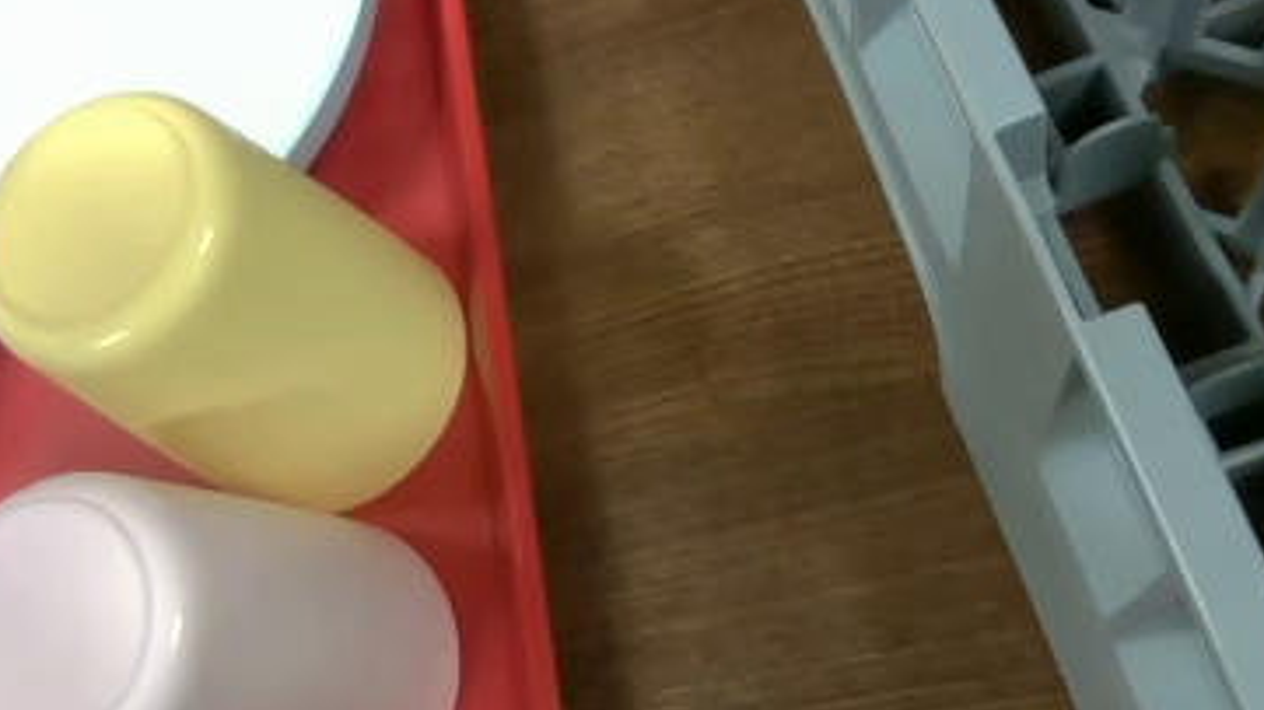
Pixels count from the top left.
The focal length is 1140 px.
<question>Does the right side of the frame lie nearer to the yellow cup at x=194, y=285 than the left side does?</question>
<answer>No</answer>
<question>In a NumPy image array indexed as img[row, col] with row 0 at the top, is the row index of the white cup at x=187, y=638 smaller than that of the yellow cup at x=194, y=285?</question>
<answer>No</answer>
